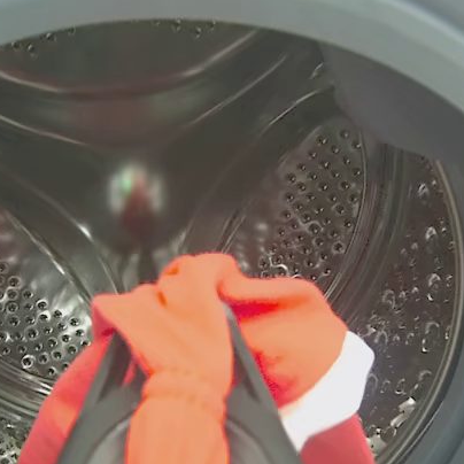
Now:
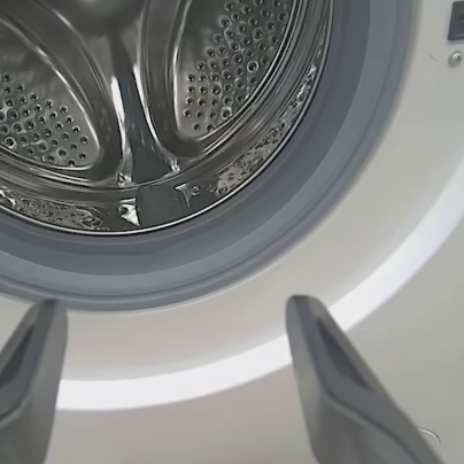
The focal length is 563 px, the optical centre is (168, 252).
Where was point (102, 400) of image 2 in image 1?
out of view
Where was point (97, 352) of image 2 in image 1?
out of view
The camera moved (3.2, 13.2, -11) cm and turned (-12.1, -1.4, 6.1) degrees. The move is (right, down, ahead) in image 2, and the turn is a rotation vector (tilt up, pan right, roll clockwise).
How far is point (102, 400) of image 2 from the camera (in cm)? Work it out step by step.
Match in image 1: out of view, so can't triangulate
Depth ≈ 41.2 cm
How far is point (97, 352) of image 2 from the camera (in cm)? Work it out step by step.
Match in image 1: out of view, so can't triangulate
Depth ≈ 40.6 cm
